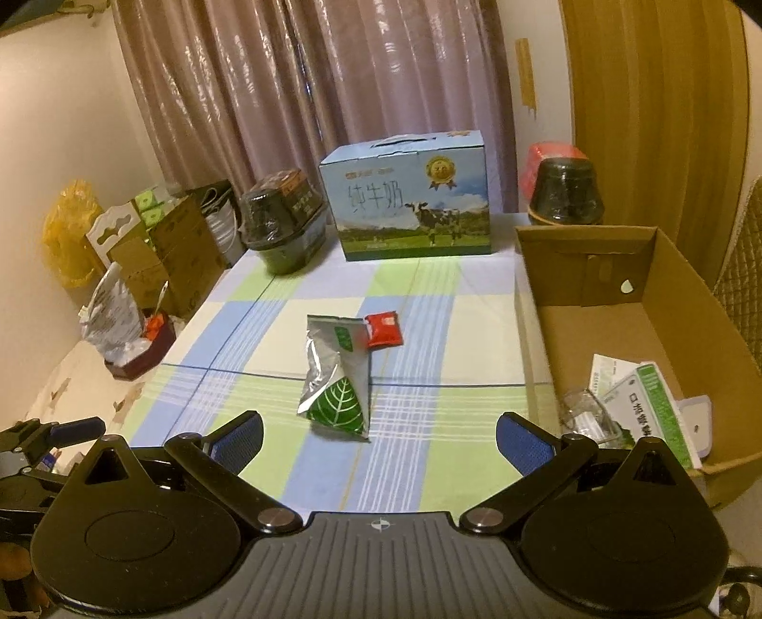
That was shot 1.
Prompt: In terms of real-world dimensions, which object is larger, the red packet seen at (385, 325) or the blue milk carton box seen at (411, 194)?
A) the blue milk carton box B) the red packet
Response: A) the blue milk carton box

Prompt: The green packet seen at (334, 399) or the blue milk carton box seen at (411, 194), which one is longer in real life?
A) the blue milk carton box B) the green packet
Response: A) the blue milk carton box

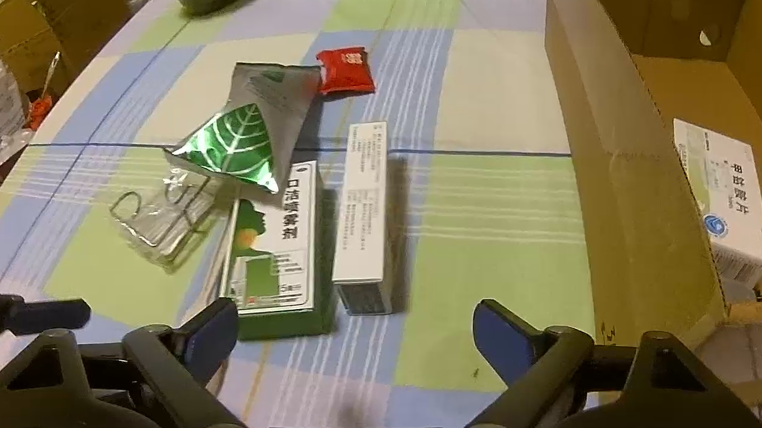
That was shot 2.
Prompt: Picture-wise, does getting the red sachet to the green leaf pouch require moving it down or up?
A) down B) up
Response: A) down

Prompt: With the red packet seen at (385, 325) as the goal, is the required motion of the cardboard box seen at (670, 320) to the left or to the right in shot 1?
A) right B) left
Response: B) left

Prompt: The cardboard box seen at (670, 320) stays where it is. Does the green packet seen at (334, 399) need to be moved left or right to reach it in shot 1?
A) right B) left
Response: A) right

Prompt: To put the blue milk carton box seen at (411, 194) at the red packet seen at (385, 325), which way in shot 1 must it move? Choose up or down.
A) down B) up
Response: A) down

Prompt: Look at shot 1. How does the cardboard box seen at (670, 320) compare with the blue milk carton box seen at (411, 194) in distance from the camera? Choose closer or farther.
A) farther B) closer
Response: B) closer

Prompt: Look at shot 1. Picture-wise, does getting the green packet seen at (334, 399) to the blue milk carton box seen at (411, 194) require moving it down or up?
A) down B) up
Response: B) up

